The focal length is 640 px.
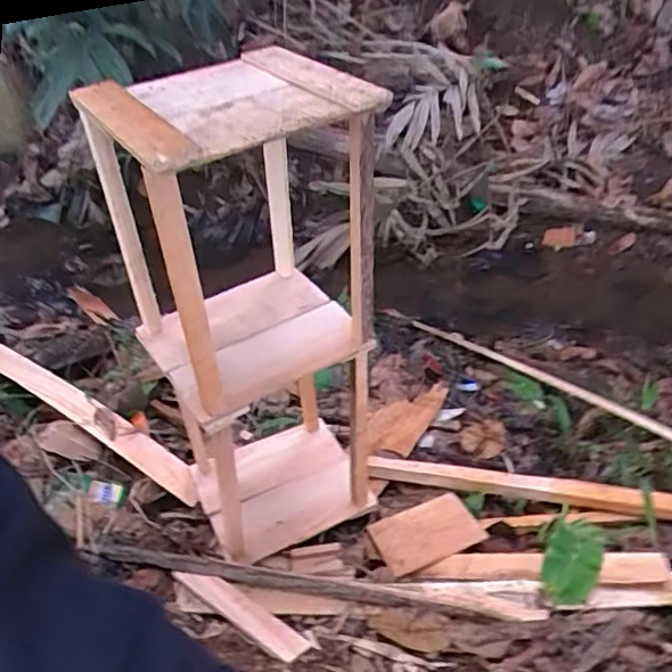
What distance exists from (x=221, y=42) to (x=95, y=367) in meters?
1.13

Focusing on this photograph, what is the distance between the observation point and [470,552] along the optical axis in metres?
0.93

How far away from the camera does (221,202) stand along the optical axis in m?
2.33

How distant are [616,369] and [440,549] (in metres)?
0.66

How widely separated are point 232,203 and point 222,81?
1687mm

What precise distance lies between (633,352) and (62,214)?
2078mm

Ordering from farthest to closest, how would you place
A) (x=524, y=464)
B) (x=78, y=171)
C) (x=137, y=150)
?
(x=78, y=171), (x=524, y=464), (x=137, y=150)

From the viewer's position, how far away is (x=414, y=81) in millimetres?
2152

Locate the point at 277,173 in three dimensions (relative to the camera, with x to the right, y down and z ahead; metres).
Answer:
(-0.078, -0.215, 0.848)

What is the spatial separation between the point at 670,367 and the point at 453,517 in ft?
2.64

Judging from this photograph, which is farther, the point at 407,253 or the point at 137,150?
the point at 407,253

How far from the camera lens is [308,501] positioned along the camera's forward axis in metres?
1.01

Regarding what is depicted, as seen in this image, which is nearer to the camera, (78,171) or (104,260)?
(104,260)

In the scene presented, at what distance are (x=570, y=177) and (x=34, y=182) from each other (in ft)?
6.60

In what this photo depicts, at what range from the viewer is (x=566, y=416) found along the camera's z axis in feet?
3.94

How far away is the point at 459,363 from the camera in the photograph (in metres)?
1.40

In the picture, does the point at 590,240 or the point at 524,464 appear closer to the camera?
the point at 524,464

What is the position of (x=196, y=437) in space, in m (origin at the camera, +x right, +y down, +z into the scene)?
(-0.232, 0.170, 1.066)

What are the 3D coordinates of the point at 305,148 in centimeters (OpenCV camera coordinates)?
(-10.2, -63.0, 215.4)

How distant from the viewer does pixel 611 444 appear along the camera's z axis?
114.6cm

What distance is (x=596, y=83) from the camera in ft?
6.69

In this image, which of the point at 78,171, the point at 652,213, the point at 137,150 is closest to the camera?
the point at 137,150

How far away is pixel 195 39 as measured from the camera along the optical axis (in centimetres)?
189.3
